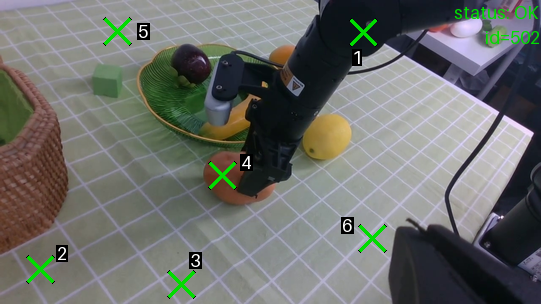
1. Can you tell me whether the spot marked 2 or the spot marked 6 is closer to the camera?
spot marked 2
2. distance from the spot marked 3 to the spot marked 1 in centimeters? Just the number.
31.3
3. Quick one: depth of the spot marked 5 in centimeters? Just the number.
73.2
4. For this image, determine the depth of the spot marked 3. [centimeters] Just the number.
41.3
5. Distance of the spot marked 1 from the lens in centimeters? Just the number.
32.4
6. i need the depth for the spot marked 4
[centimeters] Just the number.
47.0
